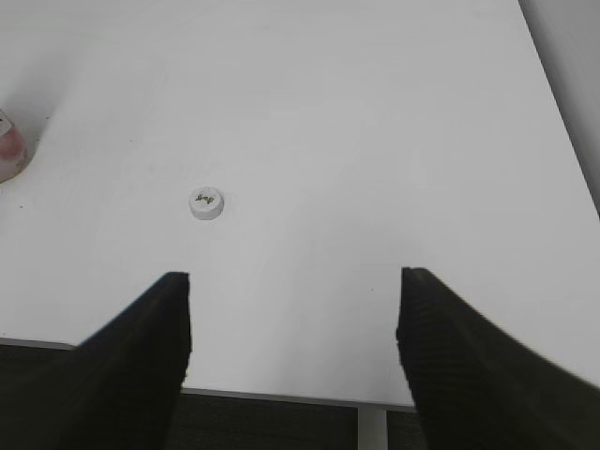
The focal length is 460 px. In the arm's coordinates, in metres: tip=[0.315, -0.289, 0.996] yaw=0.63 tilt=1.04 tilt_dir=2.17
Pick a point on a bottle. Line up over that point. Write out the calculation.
Bottle: at (13, 150)
Where the gripper would land: (272, 443)
Offset right in the picture: about -0.240 m
Offset up in the picture: about 0.242 m
Picture right, in the arm's axes = (cos(yaw), sin(yaw)) = (cos(0.63), sin(0.63)) = (0.808, 0.589)
Picture up, in the arm's axes = (-sin(yaw), cos(yaw)) = (-0.589, 0.808)
Move = offset right * picture right + offset up * picture up = -0.240 * (0.808, 0.589) + 0.242 * (-0.589, 0.808) = (-0.336, 0.054) m
New position = tip + move = (0.315, -0.289) + (-0.336, 0.054) = (-0.021, -0.235) m
Distance to move = sqrt((-0.336)^2 + 0.054^2) = 0.340 m
Already lined up (within 0.02 m)? 0.340 >= 0.02, so no
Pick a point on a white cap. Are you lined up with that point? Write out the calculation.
White cap: at (207, 203)
Where the gripper would land: (272, 443)
Offset right in the picture: about -0.061 m
Offset up in the picture: about 0.189 m
Picture right, in the arm's axes = (cos(yaw), sin(yaw)) = (cos(0.63), sin(0.63)) = (0.808, 0.589)
Picture up, in the arm's axes = (-sin(yaw), cos(yaw)) = (-0.589, 0.808)
Move = offset right * picture right + offset up * picture up = -0.061 * (0.808, 0.589) + 0.189 * (-0.589, 0.808) = (-0.161, 0.117) m
New position = tip + move = (0.315, -0.289) + (-0.161, 0.117) = (0.154, -0.172) m
Distance to move = sqrt((-0.161)^2 + 0.117^2) = 0.199 m
Lined up (within 0.02 m)? 0.199 >= 0.02, so no
